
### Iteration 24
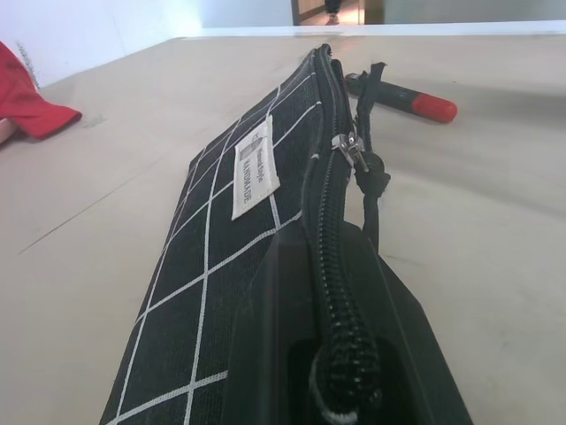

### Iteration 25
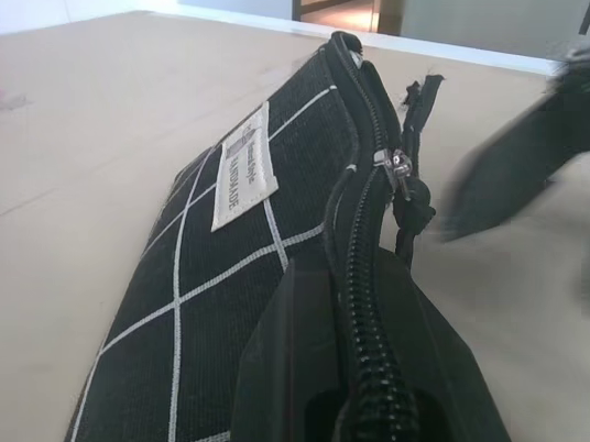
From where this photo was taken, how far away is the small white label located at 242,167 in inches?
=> 6.5
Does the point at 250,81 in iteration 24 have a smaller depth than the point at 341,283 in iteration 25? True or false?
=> false
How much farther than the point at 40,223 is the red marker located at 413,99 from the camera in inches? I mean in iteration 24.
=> 1.8
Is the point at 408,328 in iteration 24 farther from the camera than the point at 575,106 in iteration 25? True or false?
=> false
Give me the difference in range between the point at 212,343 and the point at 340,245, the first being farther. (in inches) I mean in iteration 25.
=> 1.3
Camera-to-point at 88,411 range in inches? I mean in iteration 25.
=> 5.4
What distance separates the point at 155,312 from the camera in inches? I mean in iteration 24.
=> 6.0
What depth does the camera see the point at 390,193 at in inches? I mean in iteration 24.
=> 8.6
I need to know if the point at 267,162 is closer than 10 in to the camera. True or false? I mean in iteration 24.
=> true
